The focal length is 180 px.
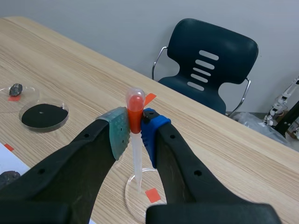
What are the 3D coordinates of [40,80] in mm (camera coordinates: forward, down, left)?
(451, -76, 279)

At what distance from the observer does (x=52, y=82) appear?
0.456m

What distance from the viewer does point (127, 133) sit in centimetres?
12.6

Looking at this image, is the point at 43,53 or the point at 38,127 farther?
the point at 43,53

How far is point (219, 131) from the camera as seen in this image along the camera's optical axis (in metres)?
0.449

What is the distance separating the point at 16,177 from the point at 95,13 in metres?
0.925

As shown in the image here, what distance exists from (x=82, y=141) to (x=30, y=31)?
73.0 cm

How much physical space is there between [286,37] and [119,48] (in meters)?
1.027

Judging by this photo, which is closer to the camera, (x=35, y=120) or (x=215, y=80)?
(x=35, y=120)

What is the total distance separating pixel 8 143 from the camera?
1.024 ft

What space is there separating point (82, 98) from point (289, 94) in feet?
5.031

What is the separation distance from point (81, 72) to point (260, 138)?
0.509 meters

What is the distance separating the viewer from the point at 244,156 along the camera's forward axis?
401 millimetres

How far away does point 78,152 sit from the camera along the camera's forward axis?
7.5 cm

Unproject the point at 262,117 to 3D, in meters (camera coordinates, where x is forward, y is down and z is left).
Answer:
(1.666, 0.058, -1.011)

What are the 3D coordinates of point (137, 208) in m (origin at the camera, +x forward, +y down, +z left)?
(0.277, 0.149, 0.023)

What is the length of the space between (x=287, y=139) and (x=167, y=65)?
1232 mm

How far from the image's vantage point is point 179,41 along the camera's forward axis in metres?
0.969

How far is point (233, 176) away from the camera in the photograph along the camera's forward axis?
14.06 inches

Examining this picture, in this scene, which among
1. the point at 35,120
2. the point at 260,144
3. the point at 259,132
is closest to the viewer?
the point at 35,120

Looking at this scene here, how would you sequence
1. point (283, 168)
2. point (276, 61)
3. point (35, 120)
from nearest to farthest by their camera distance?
point (35, 120) < point (283, 168) < point (276, 61)

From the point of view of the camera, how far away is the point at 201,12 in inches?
38.72

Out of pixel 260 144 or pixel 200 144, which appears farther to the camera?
pixel 260 144
